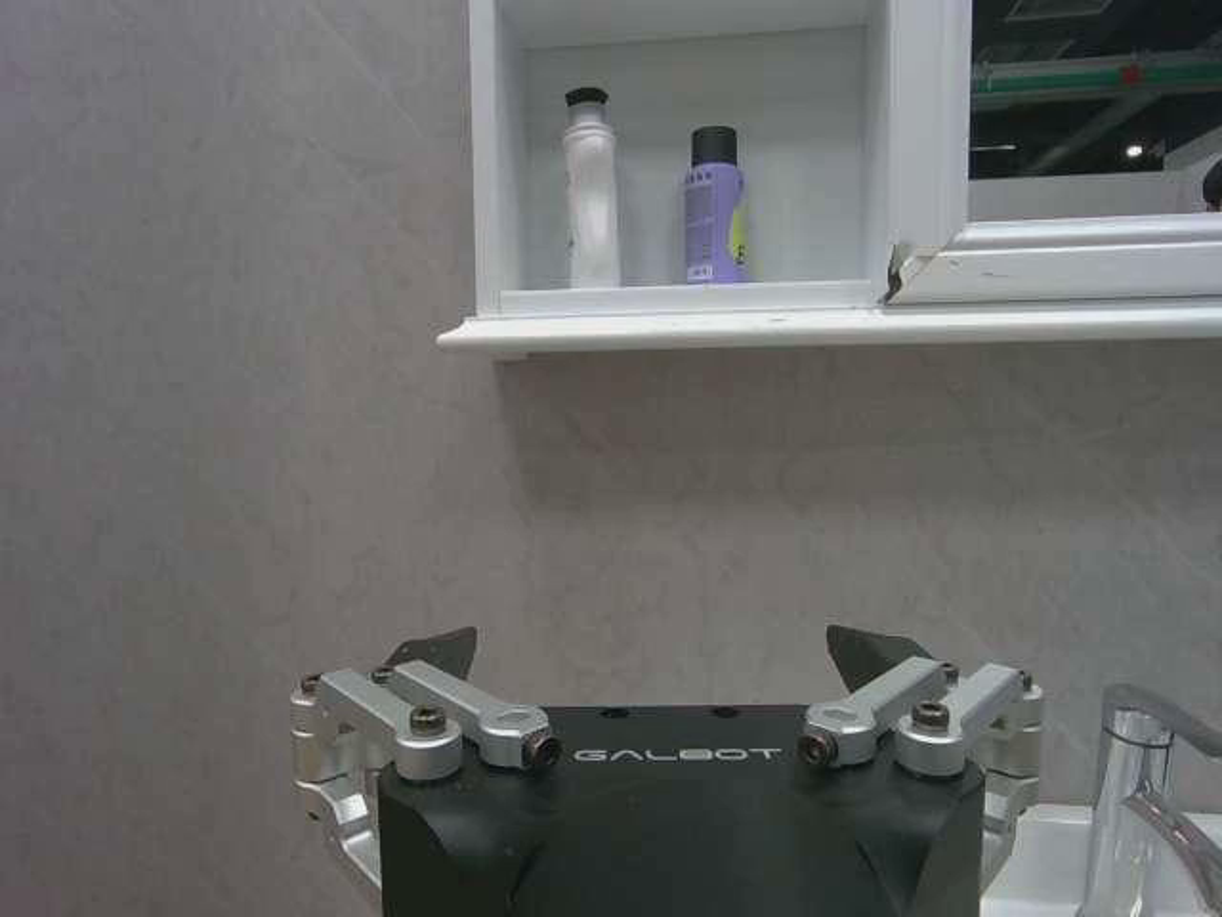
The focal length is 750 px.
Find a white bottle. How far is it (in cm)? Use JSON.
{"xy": [587, 138], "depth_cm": 53.9}
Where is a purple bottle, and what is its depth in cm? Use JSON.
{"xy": [715, 186], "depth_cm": 54.6}
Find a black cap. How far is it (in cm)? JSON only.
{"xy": [715, 144], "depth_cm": 54.8}
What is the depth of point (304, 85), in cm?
64.0
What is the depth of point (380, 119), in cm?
63.3
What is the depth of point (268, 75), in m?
0.644
